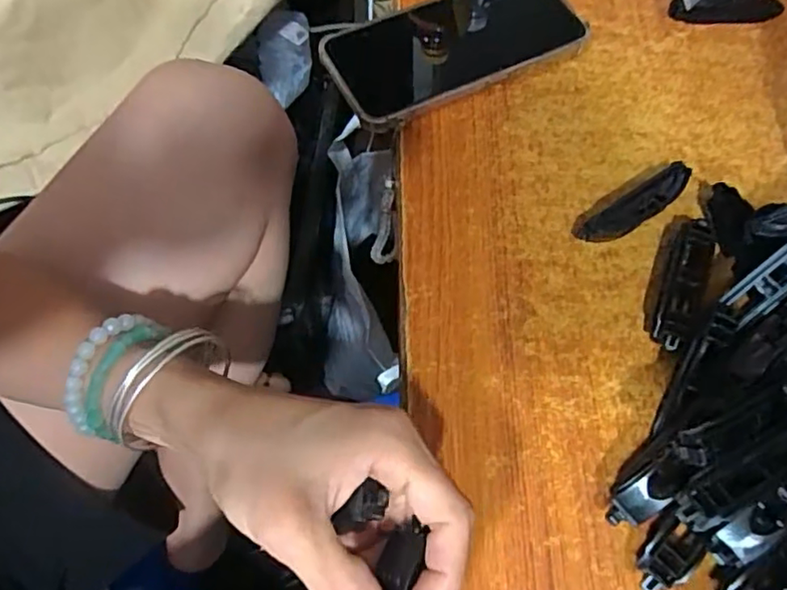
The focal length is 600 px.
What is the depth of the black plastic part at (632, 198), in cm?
34.8
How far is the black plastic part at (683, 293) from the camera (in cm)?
32.3
